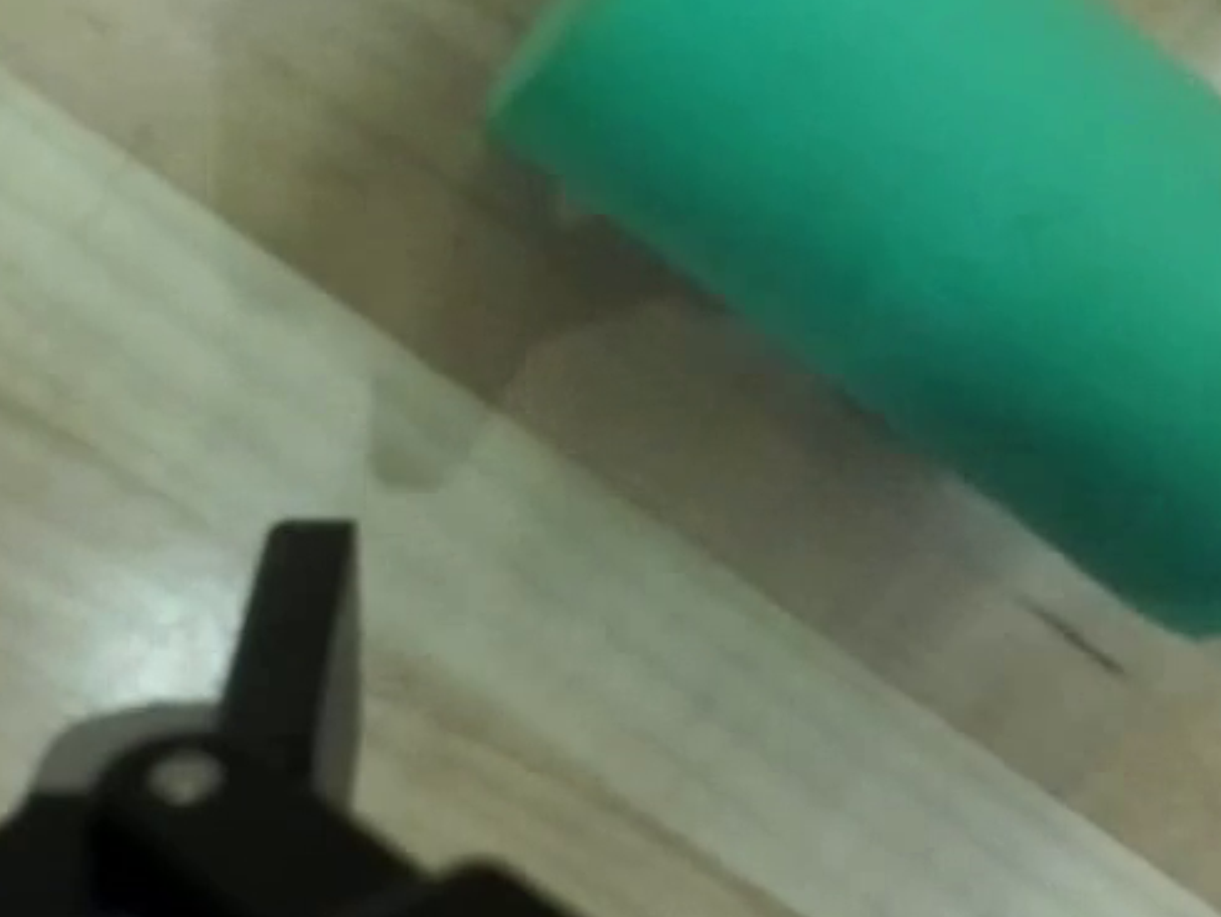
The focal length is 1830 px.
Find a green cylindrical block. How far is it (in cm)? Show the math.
Location: (831, 90)
Endpoints: (867, 405), (1148, 40)
Apparent span = sqrt((1148 - 867)**2 + (405 - 40)**2) = 461 px
Actual span ~ 3.6 cm
Depth = focal length * actual span / apparent span = 1830 * 3.6 / 461 = 14.3 cm
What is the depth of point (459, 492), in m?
0.18
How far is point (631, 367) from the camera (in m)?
0.18
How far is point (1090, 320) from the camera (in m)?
0.14
